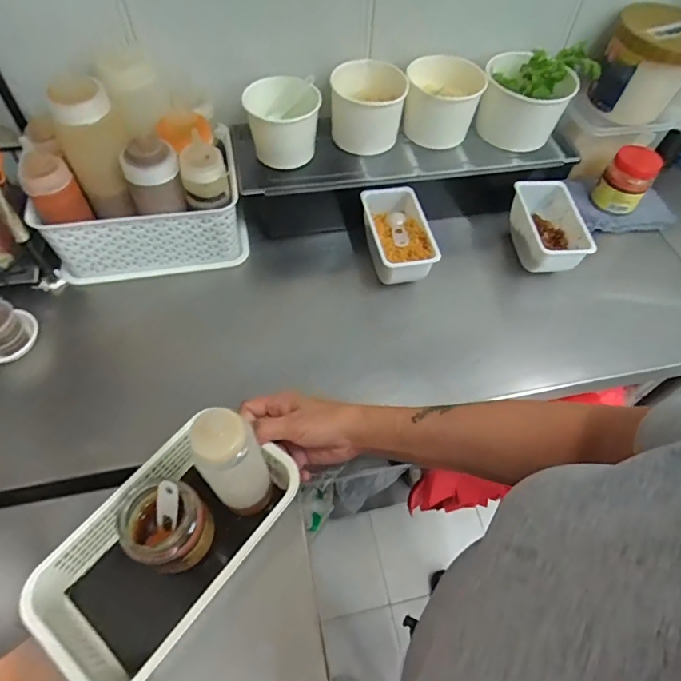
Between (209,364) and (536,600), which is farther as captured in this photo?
(209,364)

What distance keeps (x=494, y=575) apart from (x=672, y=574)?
0.285ft

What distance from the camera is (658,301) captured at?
0.642 meters

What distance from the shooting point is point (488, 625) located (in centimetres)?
23.8

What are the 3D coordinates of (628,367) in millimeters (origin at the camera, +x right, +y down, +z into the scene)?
(361, 34, 582)

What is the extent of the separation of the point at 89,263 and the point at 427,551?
1.007 m

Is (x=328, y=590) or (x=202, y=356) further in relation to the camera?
(x=328, y=590)

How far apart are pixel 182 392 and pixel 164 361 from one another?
4.9 cm

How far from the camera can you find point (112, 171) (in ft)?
1.812

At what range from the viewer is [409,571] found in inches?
45.39

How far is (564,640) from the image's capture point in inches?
8.23

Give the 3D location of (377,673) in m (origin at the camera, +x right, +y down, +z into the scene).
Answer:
(0.084, 0.755, 1.054)

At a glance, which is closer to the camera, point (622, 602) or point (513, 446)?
point (622, 602)

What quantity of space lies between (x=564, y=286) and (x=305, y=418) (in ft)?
1.393

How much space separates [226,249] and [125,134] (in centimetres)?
17.5

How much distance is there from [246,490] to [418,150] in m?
0.500

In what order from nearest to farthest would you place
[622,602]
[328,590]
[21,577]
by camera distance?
[622,602] < [21,577] < [328,590]

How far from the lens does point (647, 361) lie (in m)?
0.585

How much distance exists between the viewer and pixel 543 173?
66.1cm

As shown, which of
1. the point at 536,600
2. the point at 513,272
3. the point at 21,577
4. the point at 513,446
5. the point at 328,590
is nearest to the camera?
the point at 536,600

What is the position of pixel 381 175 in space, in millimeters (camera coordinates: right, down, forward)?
(56, -223, 629)

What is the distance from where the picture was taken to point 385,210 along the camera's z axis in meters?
0.655

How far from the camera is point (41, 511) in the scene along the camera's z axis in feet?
1.725
